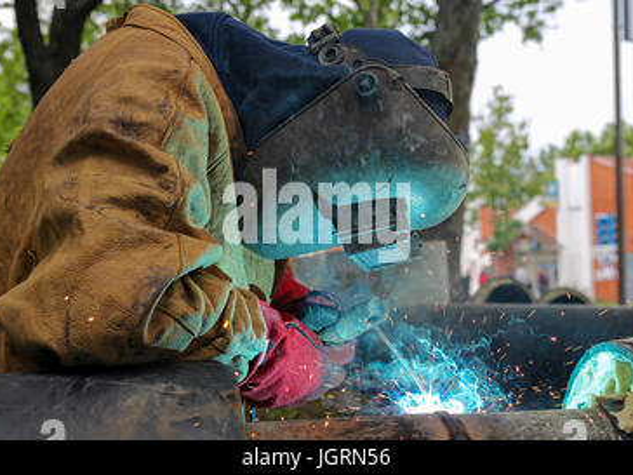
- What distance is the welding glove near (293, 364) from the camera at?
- That's 1323 millimetres.
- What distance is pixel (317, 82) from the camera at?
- That's 1261 millimetres.
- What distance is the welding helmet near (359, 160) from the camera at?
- That's 1282 millimetres.
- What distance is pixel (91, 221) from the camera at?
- That's 1020 millimetres.
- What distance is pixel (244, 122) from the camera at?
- That's 1274 millimetres.
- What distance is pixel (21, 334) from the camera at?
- That's 1021 millimetres.
